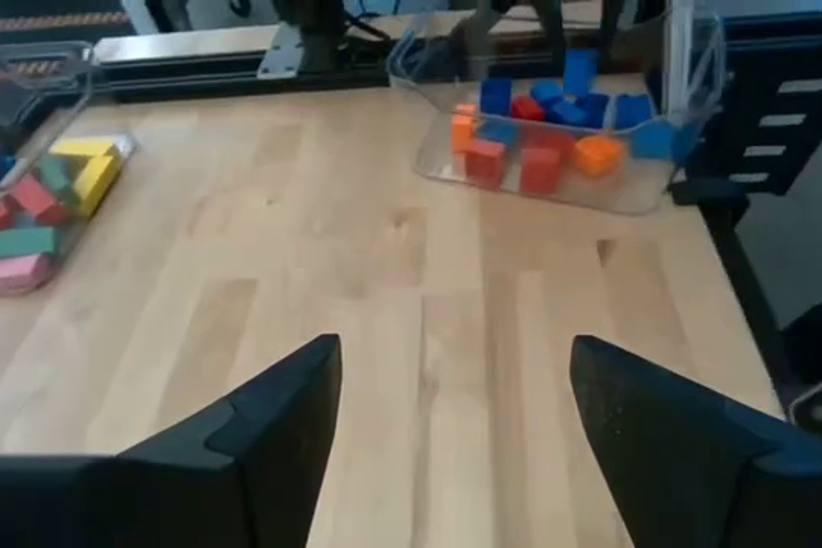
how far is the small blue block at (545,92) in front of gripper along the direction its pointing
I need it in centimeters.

42.7 centimeters

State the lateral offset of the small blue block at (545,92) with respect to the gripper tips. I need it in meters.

Right: 0.124 meters

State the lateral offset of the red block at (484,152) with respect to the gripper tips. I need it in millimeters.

Right: 58 millimeters

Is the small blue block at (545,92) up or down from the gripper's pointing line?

Up

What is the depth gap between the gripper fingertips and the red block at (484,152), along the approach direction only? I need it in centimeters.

36.7 centimeters

